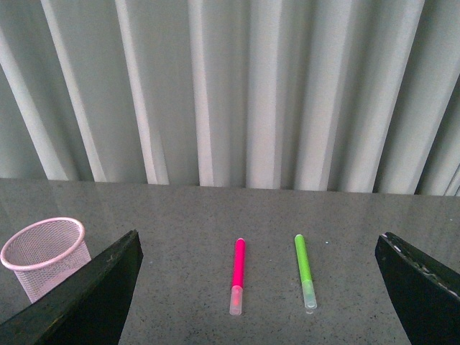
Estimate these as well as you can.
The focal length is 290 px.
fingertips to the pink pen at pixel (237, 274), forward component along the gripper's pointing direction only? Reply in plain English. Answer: Close to 0.212 metres.
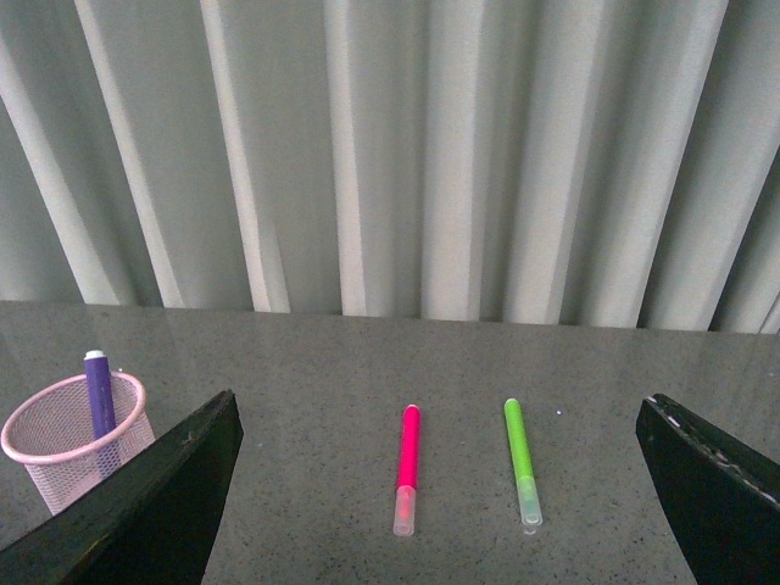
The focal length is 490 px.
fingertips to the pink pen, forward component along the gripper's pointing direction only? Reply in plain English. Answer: Close to 0.211 metres.
